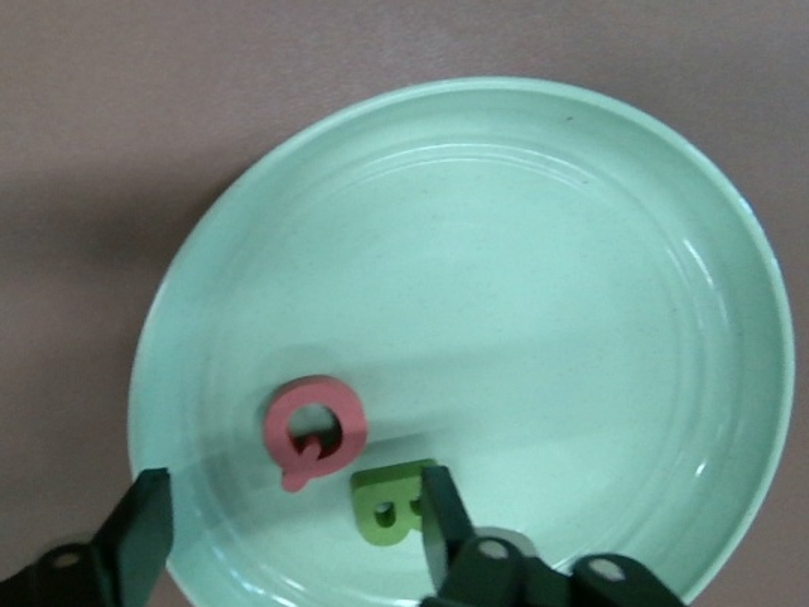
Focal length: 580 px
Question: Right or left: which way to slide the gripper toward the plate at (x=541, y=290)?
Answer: right

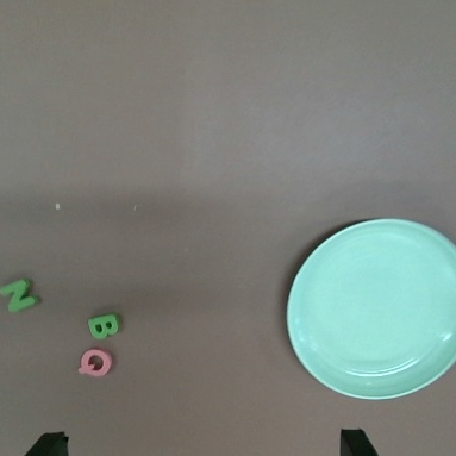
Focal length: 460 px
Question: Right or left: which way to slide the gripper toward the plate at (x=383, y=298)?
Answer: right

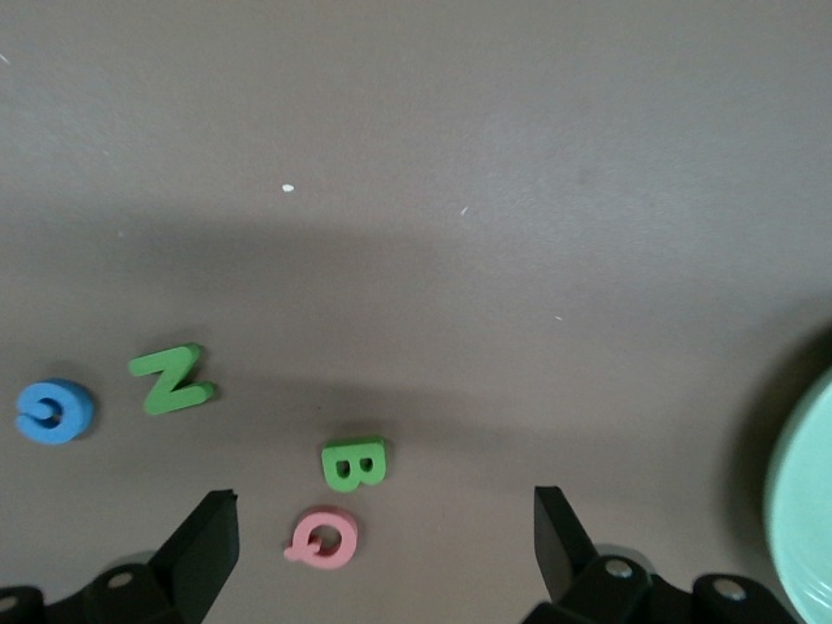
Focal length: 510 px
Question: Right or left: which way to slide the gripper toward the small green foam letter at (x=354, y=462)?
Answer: left

